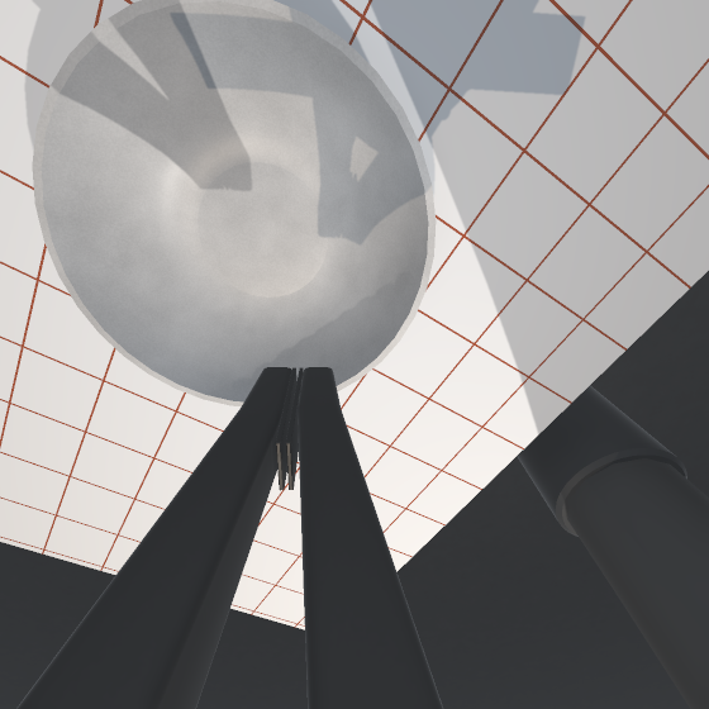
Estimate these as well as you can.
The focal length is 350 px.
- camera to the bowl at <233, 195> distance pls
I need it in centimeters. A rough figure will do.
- 17 centimeters
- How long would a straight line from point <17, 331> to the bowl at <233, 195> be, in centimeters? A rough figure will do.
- 15 centimeters
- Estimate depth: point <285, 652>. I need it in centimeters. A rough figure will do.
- 210 centimeters
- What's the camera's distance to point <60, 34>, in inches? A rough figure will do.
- 6 inches
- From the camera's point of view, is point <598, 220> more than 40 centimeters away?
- no
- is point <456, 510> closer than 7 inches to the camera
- no
